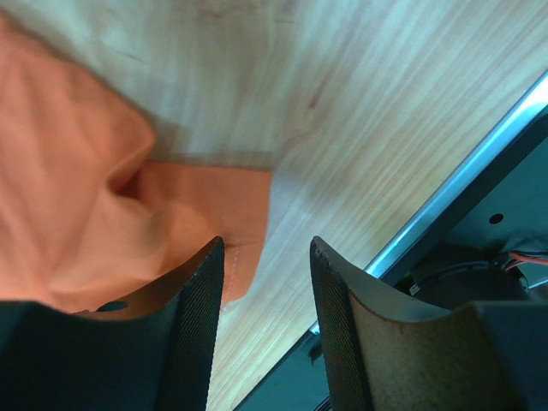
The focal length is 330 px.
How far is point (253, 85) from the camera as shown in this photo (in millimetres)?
124

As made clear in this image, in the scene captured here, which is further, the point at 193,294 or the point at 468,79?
the point at 468,79

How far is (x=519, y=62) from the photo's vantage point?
121 mm

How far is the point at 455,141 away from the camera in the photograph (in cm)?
14.0

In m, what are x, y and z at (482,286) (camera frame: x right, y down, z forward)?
(0.095, 0.037, 0.147)

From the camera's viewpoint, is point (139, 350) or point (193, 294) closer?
point (139, 350)

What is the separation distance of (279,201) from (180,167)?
4.7 cm

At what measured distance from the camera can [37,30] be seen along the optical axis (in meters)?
0.112

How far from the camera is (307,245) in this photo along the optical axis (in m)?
0.174

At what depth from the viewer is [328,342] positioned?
11.4 centimetres

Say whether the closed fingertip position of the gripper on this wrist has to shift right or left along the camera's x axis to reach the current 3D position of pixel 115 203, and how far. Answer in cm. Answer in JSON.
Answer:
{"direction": "left", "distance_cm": 6.4}

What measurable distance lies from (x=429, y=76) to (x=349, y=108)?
3.1 cm

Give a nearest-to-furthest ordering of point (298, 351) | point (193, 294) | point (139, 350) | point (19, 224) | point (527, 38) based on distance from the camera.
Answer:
point (139, 350) → point (193, 294) → point (527, 38) → point (19, 224) → point (298, 351)

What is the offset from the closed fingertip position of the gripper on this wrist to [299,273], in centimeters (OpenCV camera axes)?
(1.7, 1.9, 3.7)

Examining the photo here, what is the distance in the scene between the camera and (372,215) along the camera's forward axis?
163mm

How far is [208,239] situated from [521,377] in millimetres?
141

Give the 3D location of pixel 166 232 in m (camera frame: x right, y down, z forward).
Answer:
(-0.048, 0.013, 0.155)

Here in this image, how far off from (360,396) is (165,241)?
0.366 feet

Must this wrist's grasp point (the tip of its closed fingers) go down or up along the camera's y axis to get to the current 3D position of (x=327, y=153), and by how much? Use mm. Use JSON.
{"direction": "up", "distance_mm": 42}

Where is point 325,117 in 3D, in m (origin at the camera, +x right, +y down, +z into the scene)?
(0.022, -0.034, 0.133)

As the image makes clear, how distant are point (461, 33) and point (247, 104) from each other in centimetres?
8.0

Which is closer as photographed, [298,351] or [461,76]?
[461,76]

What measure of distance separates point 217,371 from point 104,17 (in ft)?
0.745

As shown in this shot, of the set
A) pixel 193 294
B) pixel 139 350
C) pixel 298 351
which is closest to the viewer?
pixel 139 350

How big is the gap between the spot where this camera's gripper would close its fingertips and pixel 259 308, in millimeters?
71

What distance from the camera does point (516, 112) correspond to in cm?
13.2

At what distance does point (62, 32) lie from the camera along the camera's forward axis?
11.2 centimetres
